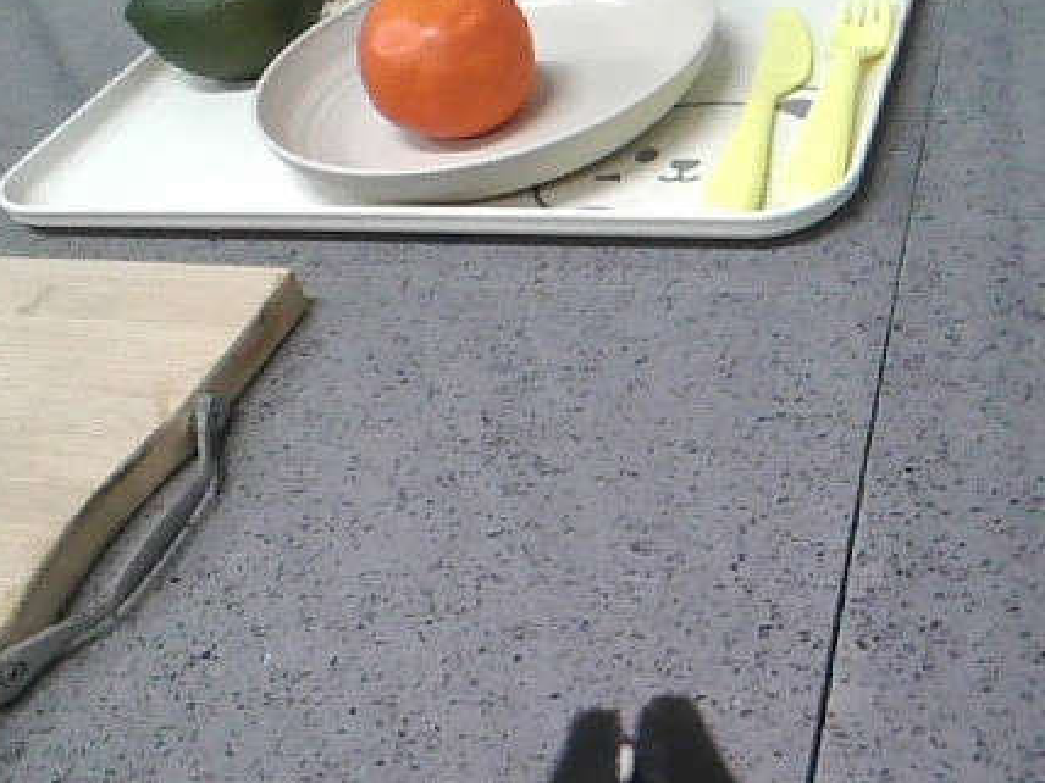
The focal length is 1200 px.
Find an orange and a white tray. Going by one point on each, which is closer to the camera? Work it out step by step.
Orange: at (448, 57), depth ≈ 46.4 cm
White tray: at (164, 152), depth ≈ 55.3 cm
Comparison: 46.4 < 55.3
Answer: orange
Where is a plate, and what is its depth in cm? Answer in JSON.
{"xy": [621, 20], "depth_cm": 56.9}
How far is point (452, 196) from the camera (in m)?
0.455
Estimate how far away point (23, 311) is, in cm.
44.4
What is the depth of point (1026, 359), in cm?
35.5
